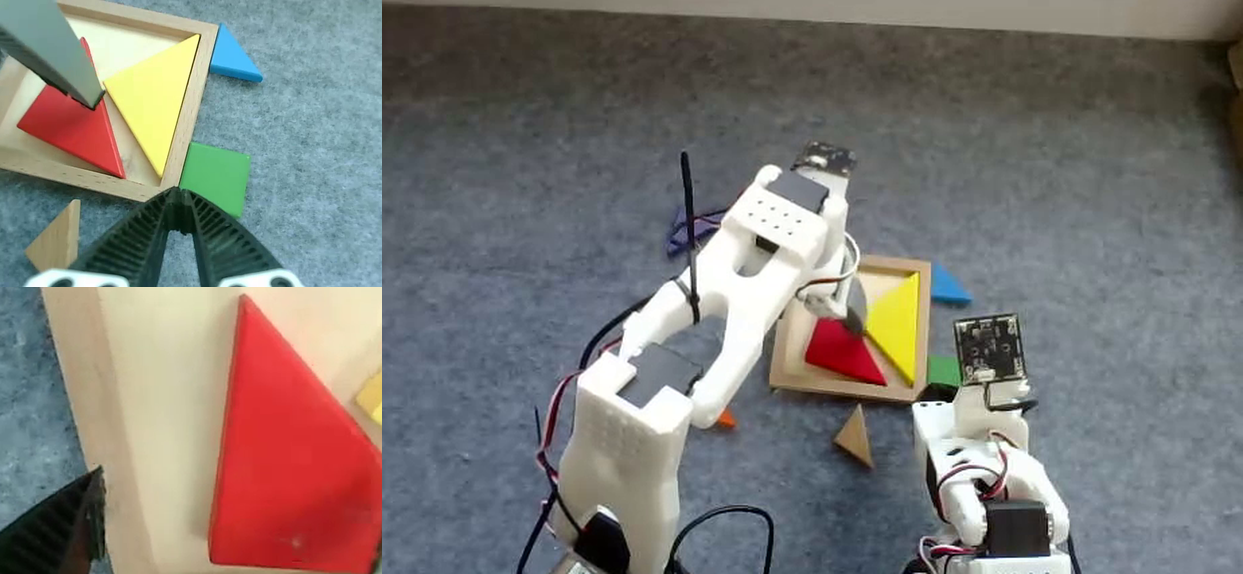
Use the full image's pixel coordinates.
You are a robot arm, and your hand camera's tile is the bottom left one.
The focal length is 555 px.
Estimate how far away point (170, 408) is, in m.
0.130
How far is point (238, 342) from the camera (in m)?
0.117
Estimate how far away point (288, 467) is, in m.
0.128
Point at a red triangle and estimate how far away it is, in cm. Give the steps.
Position in the image: (282, 460)
Opposite edges: (222, 429), (377, 449)
Span in pixels = √((377 − 222)² + (449 − 429)²) = 156 px
Physical span ≈ 3.5 cm
Depth = focal length × physical span ÷ span in pixels = 555 × 3.5 ÷ 156 = 12.5 cm
